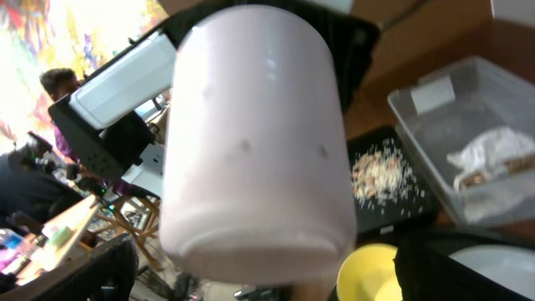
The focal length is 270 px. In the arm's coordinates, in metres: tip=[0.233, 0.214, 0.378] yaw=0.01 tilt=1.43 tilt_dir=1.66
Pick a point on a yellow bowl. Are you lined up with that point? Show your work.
Yellow bowl: at (366, 283)
Going straight down, the gripper lands: below the picture
Offset right in the picture ≈ -0.031 m
Offset up in the picture ≈ 0.187 m
Picture right, in the arm's axes = (cos(yaw), sin(yaw)) = (cos(0.01), sin(0.01)) = (1.000, 0.010)
Picture up, in the arm's axes = (-sin(yaw), cos(yaw)) = (-0.010, 1.000)
Move = offset right × picture right + offset up × picture up = -0.031 × (1.000, 0.010) + 0.187 × (-0.010, 1.000) = (-0.033, 0.187) m
Target = tip + move = (0.233, 0.214) + (-0.033, 0.187) = (0.200, 0.401) m
Distance to move = √((-0.033)² + 0.187²) = 0.190 m
Lined up (within 0.02 m)? 0.190 ≥ 0.02, so no
